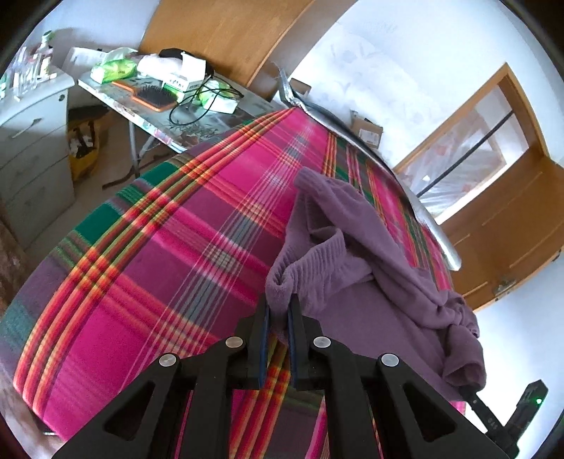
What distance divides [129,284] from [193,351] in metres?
0.061

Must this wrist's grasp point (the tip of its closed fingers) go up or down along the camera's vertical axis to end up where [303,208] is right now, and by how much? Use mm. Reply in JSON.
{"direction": "up", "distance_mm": 71}

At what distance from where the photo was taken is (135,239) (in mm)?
134

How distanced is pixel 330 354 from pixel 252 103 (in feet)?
2.812

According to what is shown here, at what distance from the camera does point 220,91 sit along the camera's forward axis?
51.0cm

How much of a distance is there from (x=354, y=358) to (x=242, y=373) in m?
0.040

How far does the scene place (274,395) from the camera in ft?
0.425

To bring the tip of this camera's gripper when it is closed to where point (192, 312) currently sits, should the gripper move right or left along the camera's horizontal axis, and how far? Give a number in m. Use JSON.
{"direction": "left", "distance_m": 0.059}

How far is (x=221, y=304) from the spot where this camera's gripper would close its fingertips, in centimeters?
4.7

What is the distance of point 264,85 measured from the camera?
3.103 ft

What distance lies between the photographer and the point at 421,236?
561mm

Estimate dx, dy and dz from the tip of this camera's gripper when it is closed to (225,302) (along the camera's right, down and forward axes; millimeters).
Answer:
(-40, 8, 21)

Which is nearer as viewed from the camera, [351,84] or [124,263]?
[124,263]

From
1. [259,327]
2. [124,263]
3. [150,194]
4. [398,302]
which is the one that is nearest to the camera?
[259,327]

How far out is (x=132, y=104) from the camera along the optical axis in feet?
1.178

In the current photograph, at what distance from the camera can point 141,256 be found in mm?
131

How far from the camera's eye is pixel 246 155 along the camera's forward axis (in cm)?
26.1

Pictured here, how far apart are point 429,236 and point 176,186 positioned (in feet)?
2.525

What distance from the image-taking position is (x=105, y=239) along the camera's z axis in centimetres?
11.9

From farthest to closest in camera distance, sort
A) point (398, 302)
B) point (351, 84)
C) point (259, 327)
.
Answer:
point (351, 84), point (398, 302), point (259, 327)

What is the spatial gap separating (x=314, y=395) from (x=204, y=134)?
1.725 feet

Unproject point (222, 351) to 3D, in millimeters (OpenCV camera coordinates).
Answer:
(-22, 40, 72)

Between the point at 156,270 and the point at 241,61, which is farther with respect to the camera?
the point at 241,61

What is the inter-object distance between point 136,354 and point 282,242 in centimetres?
16.2

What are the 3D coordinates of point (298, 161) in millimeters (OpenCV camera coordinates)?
(27, -129, 327)

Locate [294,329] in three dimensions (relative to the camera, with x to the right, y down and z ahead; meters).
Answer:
(0.006, 0.037, 0.088)

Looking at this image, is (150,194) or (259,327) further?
(150,194)
